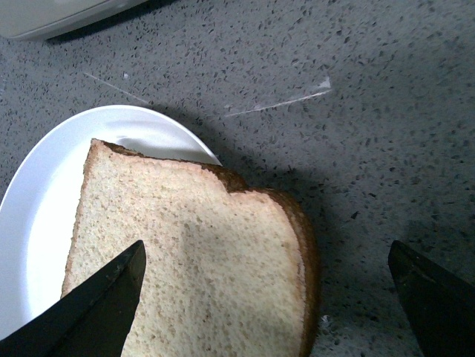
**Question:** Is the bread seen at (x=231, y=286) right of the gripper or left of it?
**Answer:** left

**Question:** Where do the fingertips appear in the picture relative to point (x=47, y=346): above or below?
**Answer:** above

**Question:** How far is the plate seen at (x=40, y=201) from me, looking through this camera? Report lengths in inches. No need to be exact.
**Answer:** 7

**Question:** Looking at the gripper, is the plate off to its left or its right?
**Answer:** left

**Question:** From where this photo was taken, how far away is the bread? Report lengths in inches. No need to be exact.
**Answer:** 4

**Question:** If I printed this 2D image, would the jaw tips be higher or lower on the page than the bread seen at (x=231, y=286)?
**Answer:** higher

